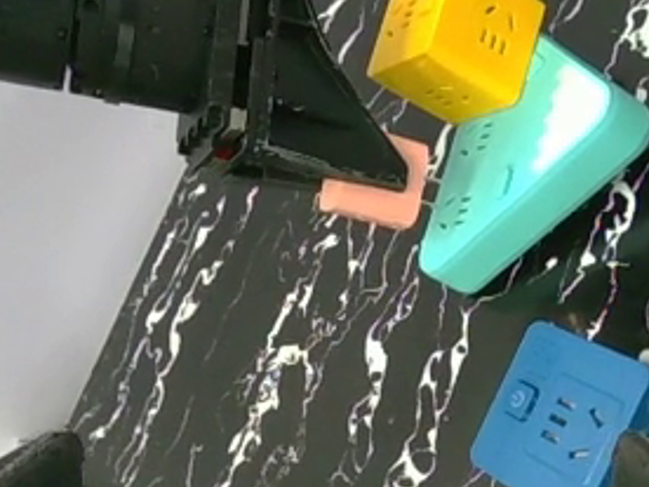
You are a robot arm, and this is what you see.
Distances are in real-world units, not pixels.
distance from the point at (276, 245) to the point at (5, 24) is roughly 30 centimetres
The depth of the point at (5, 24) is 38 centimetres.
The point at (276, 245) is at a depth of 65 centimetres.
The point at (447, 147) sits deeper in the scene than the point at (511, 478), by 24 centimetres.
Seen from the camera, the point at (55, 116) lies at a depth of 79 centimetres.
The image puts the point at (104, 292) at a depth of 85 centimetres.
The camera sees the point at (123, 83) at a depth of 40 centimetres.
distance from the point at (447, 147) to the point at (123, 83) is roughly 22 centimetres
